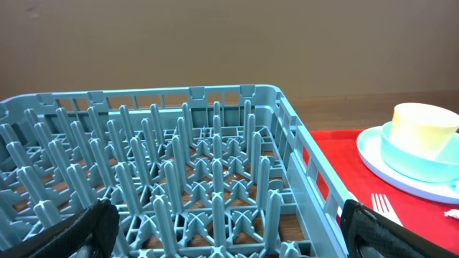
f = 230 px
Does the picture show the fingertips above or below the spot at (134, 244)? above
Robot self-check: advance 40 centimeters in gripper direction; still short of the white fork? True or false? false
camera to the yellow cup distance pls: 31.1 centimeters
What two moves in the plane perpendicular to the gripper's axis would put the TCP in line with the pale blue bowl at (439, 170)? 28.5 centimeters right, then 11.6 centimeters down
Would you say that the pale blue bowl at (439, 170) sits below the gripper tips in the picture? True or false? false
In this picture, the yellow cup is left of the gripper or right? right
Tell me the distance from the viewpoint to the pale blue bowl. 31.3 centimeters
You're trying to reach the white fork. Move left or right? right
